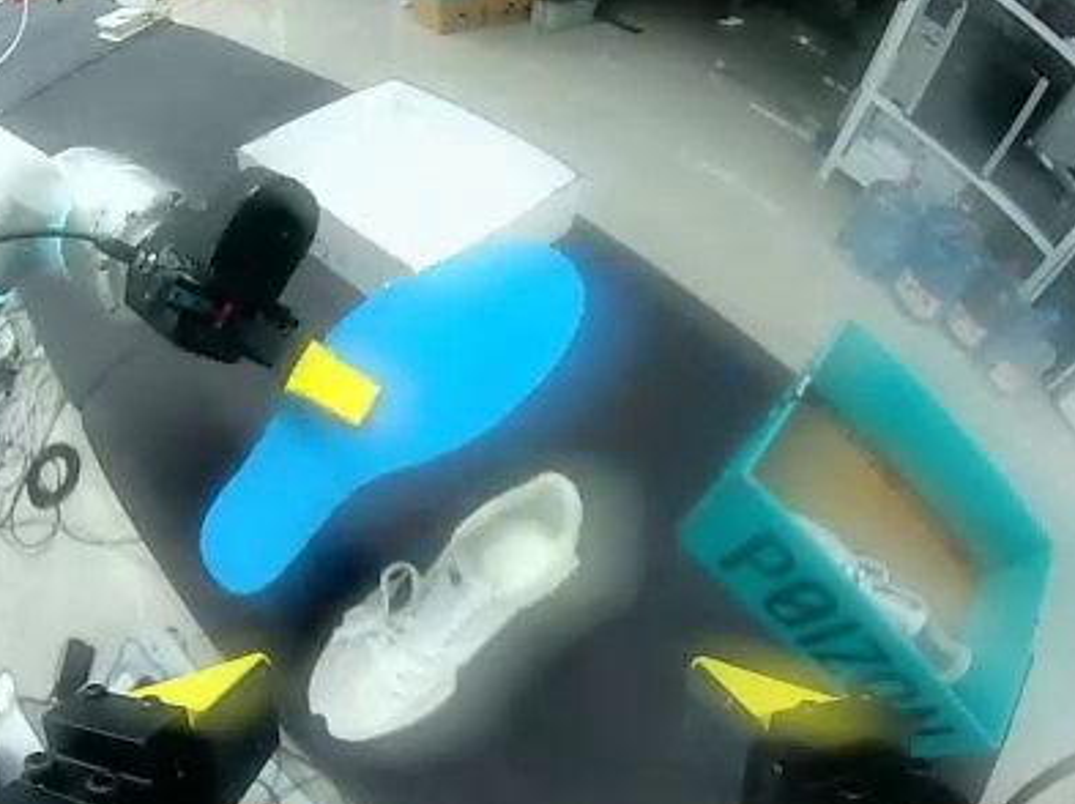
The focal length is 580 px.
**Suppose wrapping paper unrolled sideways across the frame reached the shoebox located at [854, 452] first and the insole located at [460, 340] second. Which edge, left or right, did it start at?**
Right

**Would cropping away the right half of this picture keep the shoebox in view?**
No

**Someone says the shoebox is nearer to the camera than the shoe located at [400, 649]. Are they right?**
No

